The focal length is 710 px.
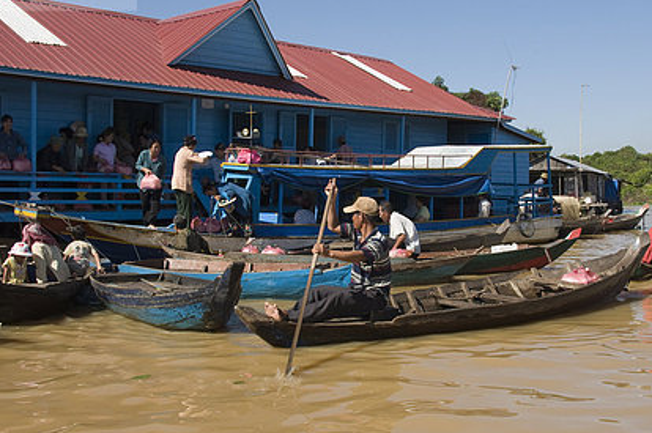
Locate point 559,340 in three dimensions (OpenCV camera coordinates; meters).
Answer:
(2.90, 1.54, 8.64)

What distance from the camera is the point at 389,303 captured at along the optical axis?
8.72 metres

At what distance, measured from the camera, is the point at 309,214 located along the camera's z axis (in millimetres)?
16168

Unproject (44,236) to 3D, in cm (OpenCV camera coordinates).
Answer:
(-400, 29, 1042)

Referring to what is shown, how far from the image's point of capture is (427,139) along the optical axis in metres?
23.5

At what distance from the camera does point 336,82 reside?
21.5 m

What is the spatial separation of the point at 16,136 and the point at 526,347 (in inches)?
431

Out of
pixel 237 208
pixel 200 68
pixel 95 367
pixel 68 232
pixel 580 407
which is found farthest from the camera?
pixel 200 68

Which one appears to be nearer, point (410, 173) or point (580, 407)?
point (580, 407)

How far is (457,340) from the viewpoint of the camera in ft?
28.2

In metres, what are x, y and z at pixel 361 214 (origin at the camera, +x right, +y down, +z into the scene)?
(0.40, -0.02, 7.84)

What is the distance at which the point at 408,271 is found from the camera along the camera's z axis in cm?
1220

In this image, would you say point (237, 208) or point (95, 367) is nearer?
point (95, 367)

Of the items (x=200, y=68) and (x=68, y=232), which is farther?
(x=200, y=68)

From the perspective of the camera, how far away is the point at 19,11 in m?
17.3

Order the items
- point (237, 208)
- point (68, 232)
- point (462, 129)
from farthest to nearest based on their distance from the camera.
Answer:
point (462, 129)
point (237, 208)
point (68, 232)

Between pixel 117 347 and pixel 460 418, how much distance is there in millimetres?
4467

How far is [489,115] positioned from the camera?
23.9m

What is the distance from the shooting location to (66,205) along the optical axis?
49.1 feet

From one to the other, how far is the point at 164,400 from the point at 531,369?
368 centimetres

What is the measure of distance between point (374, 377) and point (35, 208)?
24.1 ft

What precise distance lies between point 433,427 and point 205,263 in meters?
6.48

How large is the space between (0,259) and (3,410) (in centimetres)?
564
